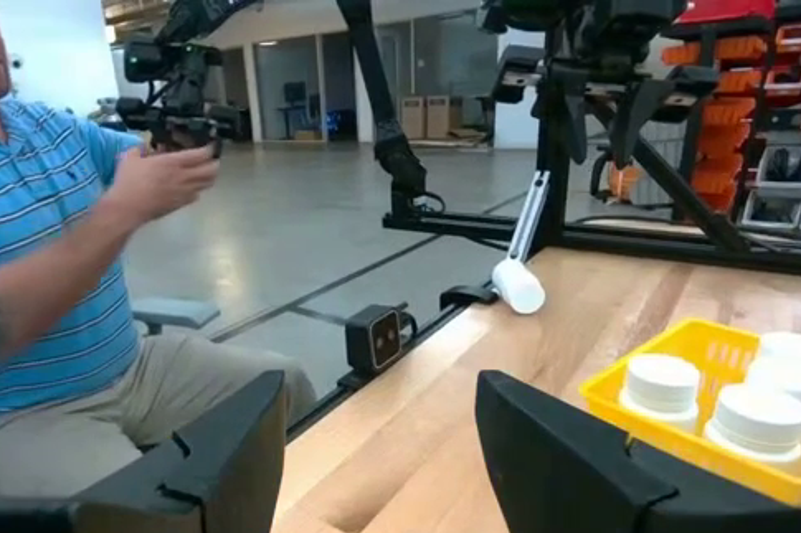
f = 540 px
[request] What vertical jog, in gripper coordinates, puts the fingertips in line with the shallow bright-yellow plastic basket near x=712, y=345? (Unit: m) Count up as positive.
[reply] -0.110
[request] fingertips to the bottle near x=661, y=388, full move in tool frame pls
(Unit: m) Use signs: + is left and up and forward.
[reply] [-0.173, -0.093, 0.161]
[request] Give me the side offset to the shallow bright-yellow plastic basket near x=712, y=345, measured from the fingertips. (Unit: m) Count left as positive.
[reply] -0.266
